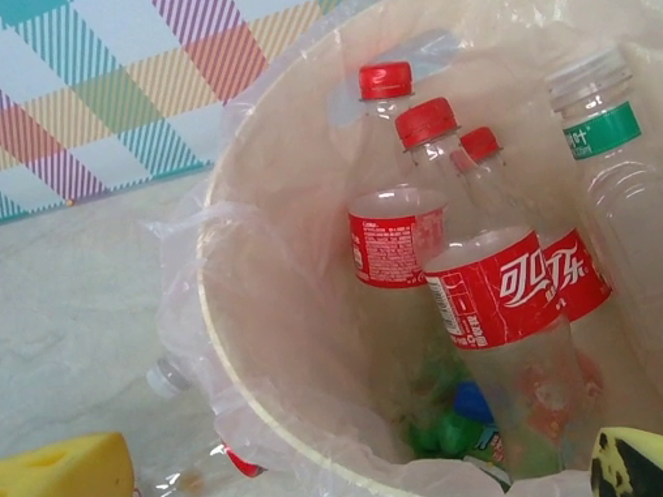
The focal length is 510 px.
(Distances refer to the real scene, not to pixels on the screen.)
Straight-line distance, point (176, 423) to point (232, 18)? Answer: 45.3cm.
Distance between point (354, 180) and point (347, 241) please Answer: 4.0cm.
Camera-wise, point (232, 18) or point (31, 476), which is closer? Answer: Point (31, 476).
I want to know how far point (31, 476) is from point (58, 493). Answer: 0.5cm.
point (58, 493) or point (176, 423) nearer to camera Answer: Point (58, 493).
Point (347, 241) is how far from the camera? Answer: 33.3cm.
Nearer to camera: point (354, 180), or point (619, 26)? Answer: Point (619, 26).
